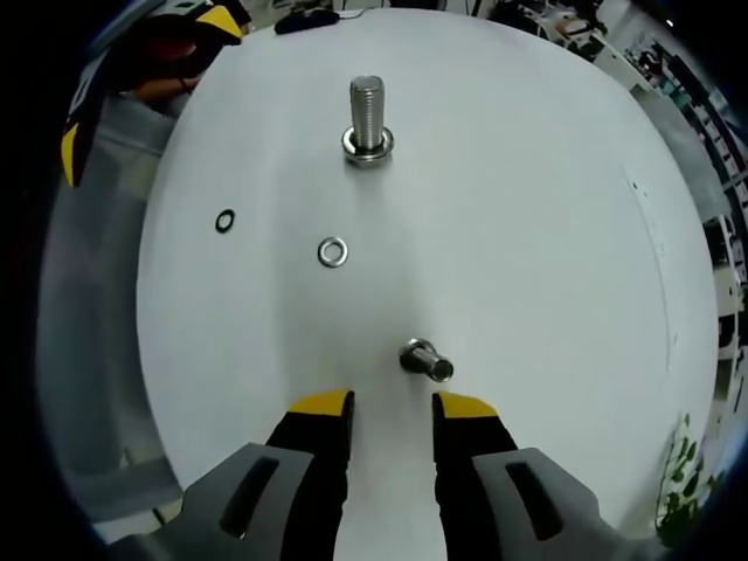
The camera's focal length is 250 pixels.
<question>Cutting a strip off one side of this photo to lose the large bolt at [367, 140] but keep the small washer at [224, 221], which side should I cut, left or right?</question>
<answer>right</answer>
<question>Turning the picture a quarter turn counterclockwise, is the small washer at [224, 221] then above or below the large bolt at [367, 140]?</question>
<answer>below</answer>
